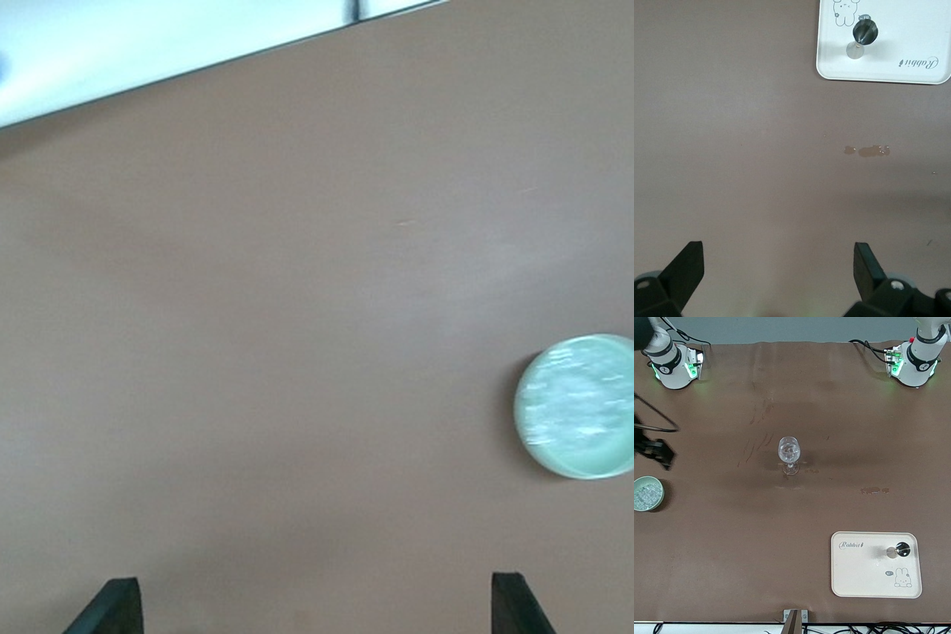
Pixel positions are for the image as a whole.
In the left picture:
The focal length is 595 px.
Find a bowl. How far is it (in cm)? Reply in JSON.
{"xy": [596, 406], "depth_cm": 58.3}
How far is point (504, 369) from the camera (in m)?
0.604
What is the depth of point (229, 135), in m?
0.592
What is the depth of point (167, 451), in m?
0.601
